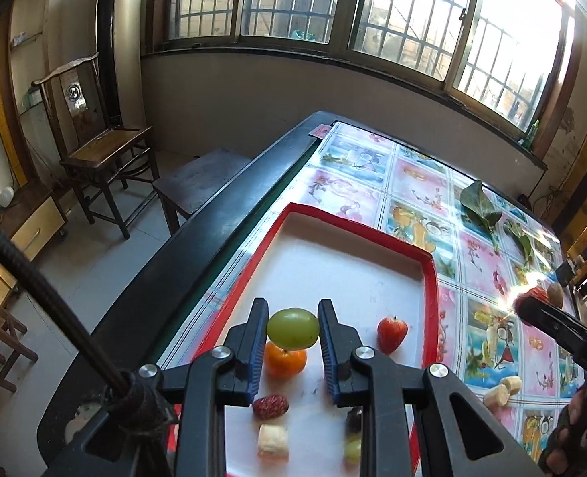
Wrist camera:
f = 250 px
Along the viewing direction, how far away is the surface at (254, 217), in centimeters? 32.1 cm, roughly.
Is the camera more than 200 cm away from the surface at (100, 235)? No.
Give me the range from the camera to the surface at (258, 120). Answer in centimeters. That's 132.9 cm.
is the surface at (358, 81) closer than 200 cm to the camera Yes.
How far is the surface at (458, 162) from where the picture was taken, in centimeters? Somewhere near 107.0 cm.
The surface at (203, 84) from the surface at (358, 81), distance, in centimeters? Best guess: 92.1 cm.
